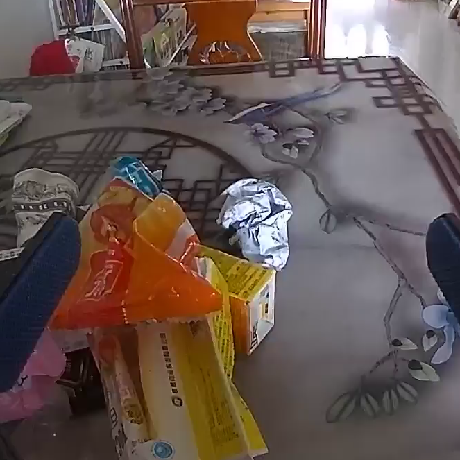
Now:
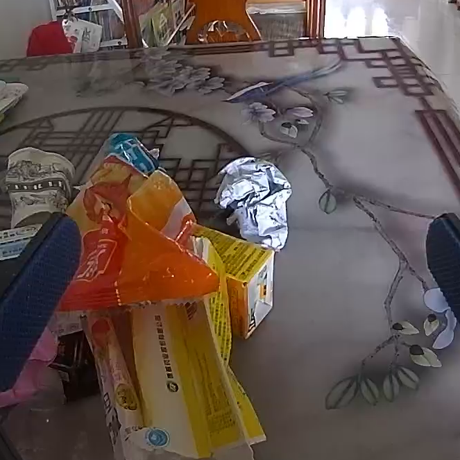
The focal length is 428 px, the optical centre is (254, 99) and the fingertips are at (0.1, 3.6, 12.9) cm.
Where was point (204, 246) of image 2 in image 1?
[207, 266]
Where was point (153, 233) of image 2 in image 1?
[158, 254]
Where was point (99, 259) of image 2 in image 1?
[106, 279]
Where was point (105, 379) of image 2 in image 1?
[112, 394]
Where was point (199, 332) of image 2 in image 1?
[203, 349]
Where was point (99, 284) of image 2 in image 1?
[106, 303]
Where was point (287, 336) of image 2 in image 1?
[288, 353]
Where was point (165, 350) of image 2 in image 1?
[170, 367]
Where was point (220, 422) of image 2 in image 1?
[223, 435]
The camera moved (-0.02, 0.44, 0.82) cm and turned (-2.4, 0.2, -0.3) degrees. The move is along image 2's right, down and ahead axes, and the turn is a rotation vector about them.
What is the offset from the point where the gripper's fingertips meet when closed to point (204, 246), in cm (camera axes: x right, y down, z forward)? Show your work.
In image 1: (207, 266)
Lens distortion: too large to triangulate
Depth by eye ≈ 21.3 cm
Right of the camera ≈ -2.6 cm
Down from the camera ≈ 7.7 cm
From the fingertips = (right, down, depth) - fingertips = (-2.6, 7.7, 21.3) - (0.1, 3.6, 12.9) = (-2.7, 4.1, 8.4) cm
If I closed now, would that point be between the fingertips? no
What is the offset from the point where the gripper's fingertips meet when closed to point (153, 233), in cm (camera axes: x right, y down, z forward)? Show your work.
In image 1: (158, 254)
Lens distortion: too large to triangulate
Depth by eye ≈ 19.2 cm
Right of the camera ≈ -4.8 cm
Down from the camera ≈ 6.4 cm
From the fingertips = (right, down, depth) - fingertips = (-4.8, 6.4, 19.2) - (0.1, 3.6, 12.9) = (-4.9, 2.8, 6.3) cm
If I closed now, would that point be between the fingertips? no
